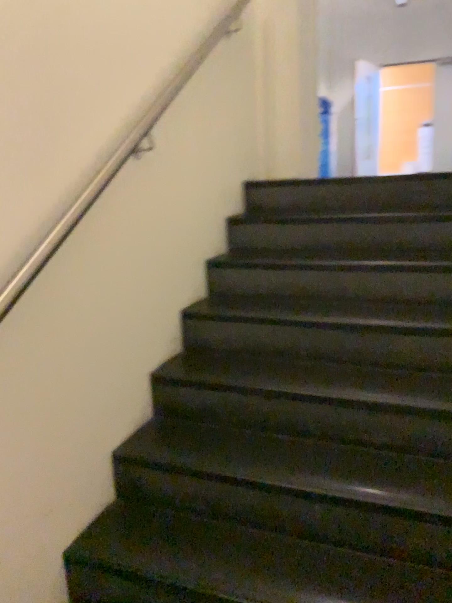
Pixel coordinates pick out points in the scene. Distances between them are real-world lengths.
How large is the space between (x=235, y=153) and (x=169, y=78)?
84 centimetres

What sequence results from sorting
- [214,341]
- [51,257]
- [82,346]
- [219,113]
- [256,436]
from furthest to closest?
[219,113] → [214,341] → [256,436] → [82,346] → [51,257]

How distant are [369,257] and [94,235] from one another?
123 cm

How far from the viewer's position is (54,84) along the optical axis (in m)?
1.36

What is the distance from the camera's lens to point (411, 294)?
6.44ft

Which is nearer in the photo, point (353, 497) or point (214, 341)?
point (353, 497)

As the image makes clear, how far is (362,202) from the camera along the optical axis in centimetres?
247

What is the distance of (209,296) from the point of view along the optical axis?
2.29m

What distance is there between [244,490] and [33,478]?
0.59 meters

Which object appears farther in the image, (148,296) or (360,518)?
(148,296)

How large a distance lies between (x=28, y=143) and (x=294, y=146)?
186 centimetres

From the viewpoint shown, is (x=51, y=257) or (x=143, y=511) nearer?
(x=51, y=257)

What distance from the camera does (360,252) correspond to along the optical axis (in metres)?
2.26

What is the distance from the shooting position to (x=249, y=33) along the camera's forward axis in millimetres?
2787

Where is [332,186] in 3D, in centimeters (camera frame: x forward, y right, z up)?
(256, 54, 55)

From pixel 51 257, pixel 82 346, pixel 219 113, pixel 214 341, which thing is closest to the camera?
pixel 51 257

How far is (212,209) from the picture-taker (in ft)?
8.16

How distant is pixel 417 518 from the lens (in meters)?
1.33

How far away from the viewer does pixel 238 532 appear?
1.50 metres

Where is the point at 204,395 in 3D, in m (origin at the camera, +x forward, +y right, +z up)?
(1.81, -0.07, -0.36)

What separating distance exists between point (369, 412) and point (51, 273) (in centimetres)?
103

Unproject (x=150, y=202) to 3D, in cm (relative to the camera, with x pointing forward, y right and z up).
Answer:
(190, -28, 34)

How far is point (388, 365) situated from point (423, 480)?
0.44 m
